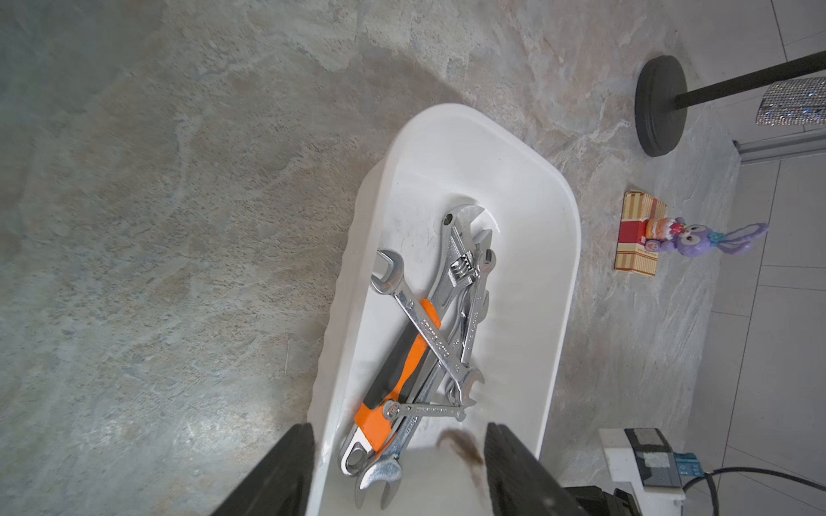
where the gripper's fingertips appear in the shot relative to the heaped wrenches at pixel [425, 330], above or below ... below
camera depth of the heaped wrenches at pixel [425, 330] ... 204 mm
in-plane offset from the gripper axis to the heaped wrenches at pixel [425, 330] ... 15 mm to the right, then 41 mm down
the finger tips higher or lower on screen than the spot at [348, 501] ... higher
